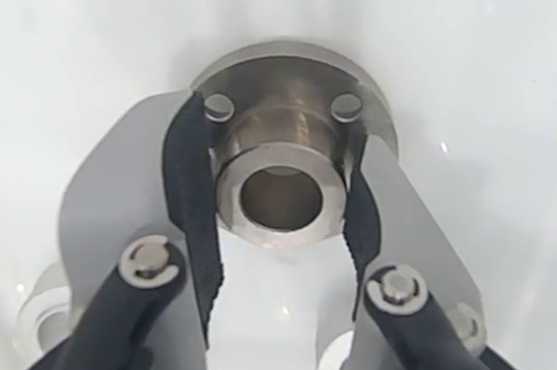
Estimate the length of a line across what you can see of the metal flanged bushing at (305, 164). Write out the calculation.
Real size ≈ 4.8 cm
Opposite edges: (282, 40), (319, 240)
Apparent size = √((319 − 282)² + (240 − 40)²) = 203 px
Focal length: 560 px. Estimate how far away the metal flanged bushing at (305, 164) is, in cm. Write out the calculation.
Depth = focal length × real size / apparent size = 560 × 4.8 / 203 = 13.2 cm
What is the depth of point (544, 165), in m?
0.14
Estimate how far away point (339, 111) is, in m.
0.13
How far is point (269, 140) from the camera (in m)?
0.12
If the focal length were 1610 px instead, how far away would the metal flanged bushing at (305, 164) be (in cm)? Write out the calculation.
Depth = focal length × real size / apparent size = 1610 × 4.8 / 203 = 38.1 cm
